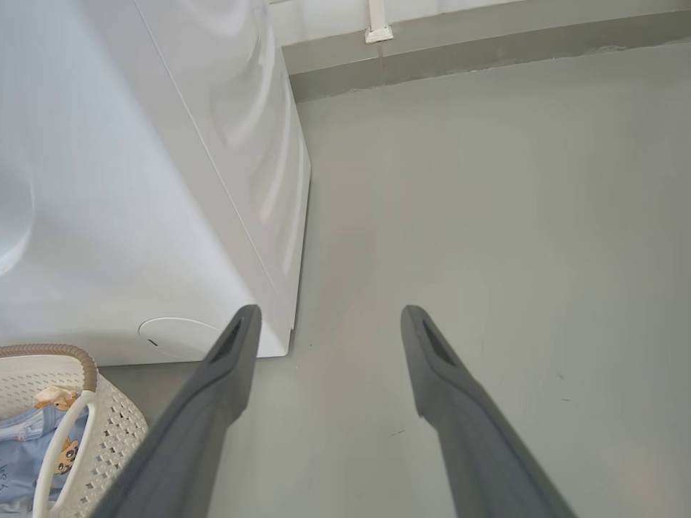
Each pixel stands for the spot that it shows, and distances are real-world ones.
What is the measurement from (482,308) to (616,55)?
0.734m

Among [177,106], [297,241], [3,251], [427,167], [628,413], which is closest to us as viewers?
[177,106]

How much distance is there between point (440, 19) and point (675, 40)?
1.689ft

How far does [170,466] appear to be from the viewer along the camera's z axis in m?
0.056

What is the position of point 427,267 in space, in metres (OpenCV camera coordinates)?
(0.115, 0.012, 0.510)

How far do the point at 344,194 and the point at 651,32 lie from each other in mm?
775

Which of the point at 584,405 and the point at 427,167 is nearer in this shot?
the point at 584,405

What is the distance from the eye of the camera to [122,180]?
0.220m

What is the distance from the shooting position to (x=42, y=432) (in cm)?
37.3

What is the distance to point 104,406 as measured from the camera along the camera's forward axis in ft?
1.077

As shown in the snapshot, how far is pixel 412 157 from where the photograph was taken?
0.676 meters

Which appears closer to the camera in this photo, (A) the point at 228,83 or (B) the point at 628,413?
(A) the point at 228,83

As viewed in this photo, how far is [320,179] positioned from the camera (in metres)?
0.675

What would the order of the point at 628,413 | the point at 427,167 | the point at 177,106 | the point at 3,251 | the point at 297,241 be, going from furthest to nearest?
the point at 427,167, the point at 297,241, the point at 628,413, the point at 3,251, the point at 177,106

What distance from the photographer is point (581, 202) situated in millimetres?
541

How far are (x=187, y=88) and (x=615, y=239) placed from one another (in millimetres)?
540

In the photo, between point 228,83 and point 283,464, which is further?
point 283,464

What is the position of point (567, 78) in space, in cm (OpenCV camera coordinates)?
(46.5, -38.0, 76.1)

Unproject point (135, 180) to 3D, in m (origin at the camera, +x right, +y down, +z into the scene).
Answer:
(-0.137, -0.052, 0.221)

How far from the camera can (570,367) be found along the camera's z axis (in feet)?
1.293

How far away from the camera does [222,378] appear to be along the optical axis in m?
0.074

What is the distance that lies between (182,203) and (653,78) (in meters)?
0.923

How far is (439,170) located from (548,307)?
30.3 centimetres
